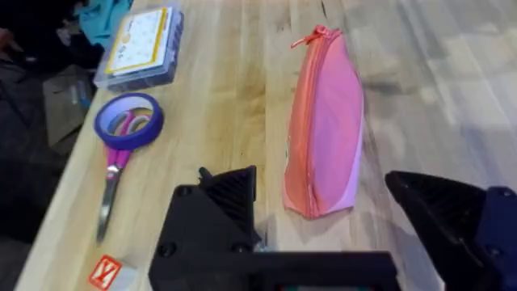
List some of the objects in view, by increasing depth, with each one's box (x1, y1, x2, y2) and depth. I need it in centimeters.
1. pink pencil case: [283, 25, 364, 218], 27.6 cm
2. red and white cube: [89, 255, 137, 291], 31.4 cm
3. blue tape roll: [94, 93, 164, 150], 42.6 cm
4. pink scissors: [97, 111, 149, 243], 46.2 cm
5. clear plastic box: [94, 4, 183, 92], 50.1 cm
6. cardboard box: [43, 65, 92, 154], 181.0 cm
7. teal cloth: [75, 0, 132, 49], 189.8 cm

